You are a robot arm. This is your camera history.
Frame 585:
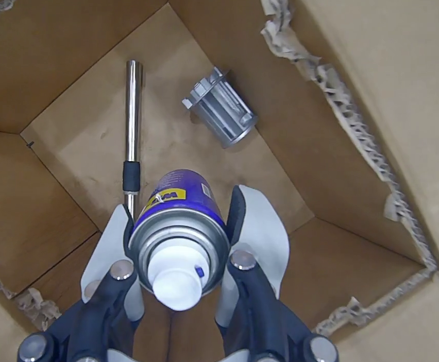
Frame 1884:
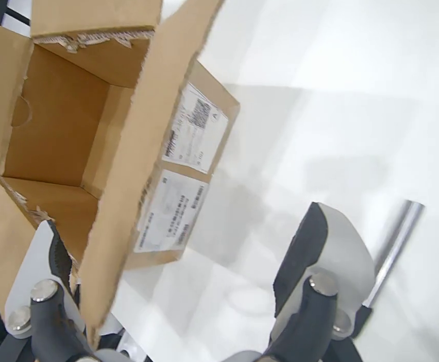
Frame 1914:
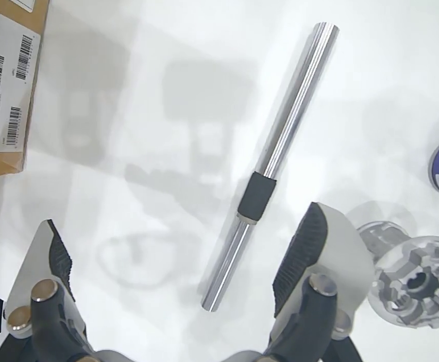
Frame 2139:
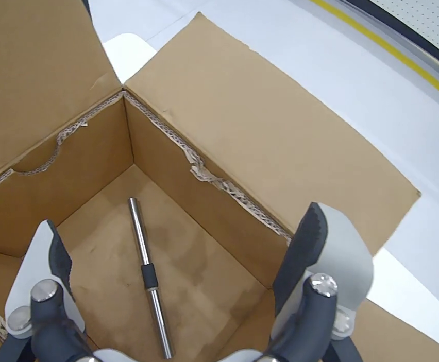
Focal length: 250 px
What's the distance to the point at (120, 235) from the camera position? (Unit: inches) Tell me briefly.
13.6 inches, roughly.
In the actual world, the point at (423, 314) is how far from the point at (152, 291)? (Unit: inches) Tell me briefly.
Looks like 17.3 inches.
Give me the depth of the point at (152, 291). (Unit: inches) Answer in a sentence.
It's 12.3 inches away.
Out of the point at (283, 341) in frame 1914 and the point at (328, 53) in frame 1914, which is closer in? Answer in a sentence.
The nearer one is the point at (283, 341) in frame 1914.
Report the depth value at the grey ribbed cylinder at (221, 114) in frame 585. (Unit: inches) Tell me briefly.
Around 9.7 inches.
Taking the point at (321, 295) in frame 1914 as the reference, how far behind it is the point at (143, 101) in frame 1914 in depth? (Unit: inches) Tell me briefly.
4.8 inches.
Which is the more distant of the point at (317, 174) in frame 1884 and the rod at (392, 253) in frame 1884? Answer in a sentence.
The point at (317, 174) in frame 1884 is the more distant one.
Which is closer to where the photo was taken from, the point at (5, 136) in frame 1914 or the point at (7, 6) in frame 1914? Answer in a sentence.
It's the point at (7, 6) in frame 1914.
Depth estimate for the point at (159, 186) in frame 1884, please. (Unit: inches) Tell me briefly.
Depth: 10.2 inches.
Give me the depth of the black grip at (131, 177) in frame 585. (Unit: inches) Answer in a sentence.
It's 10.3 inches away.
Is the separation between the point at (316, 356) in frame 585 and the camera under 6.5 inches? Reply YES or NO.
YES
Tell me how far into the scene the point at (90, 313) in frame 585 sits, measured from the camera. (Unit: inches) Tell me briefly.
2.7 inches or so.
